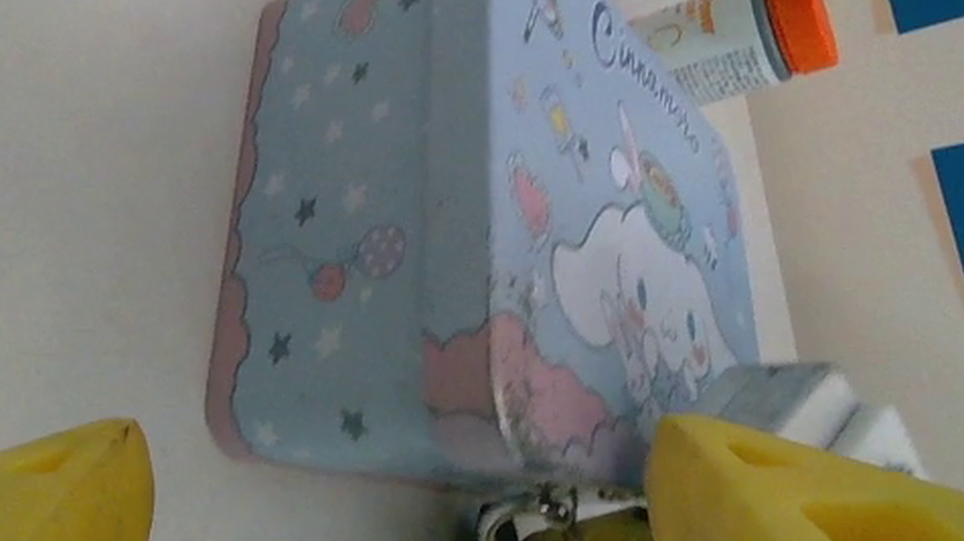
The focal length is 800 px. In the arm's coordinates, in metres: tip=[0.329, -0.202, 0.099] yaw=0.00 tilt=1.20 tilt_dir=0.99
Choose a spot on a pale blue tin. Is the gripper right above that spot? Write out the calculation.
Pale blue tin: at (406, 205)
Going straight down, the gripper lands at: (9, 487)
Gap right in the image ≈ 0.041 m
Gap up in the image ≈ 0.053 m
Image right, in the arm's axes = (cos(yaw), sin(yaw)) = (cos(0.00), sin(0.00)) = (1.000, 0.000)
Image up, in the arm's axes = (-sin(yaw), cos(yaw)) = (0.000, 1.000)
Move = gap right × image right + gap up × image up = 0.041 × (1.000, 0.000) + 0.053 × (0.000, 1.000) = (0.041, 0.053) m
Goal = tip + move = (0.329, -0.202) + (0.041, 0.053) = (0.370, -0.149) m
Length of the move = √(0.041² + 0.053²) = 0.067 m
Lined up (within 0.02 m)? 0.067 ≥ 0.02, so no
